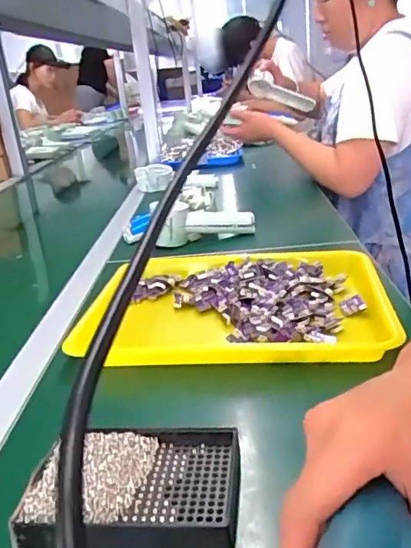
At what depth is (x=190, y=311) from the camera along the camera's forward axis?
2.008 ft

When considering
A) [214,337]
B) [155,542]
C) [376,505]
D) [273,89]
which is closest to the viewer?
[376,505]

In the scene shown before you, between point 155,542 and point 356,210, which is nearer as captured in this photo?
point 155,542

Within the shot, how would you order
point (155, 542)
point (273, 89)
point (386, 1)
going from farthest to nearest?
point (273, 89), point (386, 1), point (155, 542)

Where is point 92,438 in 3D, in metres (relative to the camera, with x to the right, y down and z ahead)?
(-0.084, 0.122, 0.387)

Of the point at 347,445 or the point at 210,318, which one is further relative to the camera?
the point at 210,318

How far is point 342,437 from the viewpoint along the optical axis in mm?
227

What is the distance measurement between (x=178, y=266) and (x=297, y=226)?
551mm

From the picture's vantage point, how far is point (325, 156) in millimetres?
1119

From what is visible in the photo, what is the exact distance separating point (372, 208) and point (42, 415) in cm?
84.8

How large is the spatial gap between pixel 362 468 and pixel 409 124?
989 mm

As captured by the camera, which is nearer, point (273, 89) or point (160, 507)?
point (160, 507)

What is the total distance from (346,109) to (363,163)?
0.479 ft

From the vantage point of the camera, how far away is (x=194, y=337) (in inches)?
22.91

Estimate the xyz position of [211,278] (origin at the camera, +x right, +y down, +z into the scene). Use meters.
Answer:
(0.008, 0.006, 0.646)

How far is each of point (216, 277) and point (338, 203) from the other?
1.814ft

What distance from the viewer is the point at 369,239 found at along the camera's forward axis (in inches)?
44.40

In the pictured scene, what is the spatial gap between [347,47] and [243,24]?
1.312 m

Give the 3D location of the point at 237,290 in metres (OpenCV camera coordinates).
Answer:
(0.038, 0.019, 0.607)

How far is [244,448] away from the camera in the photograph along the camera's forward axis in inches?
15.89

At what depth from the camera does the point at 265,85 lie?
3.850ft

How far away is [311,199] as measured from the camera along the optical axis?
1199 millimetres

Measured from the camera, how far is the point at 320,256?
0.672 metres
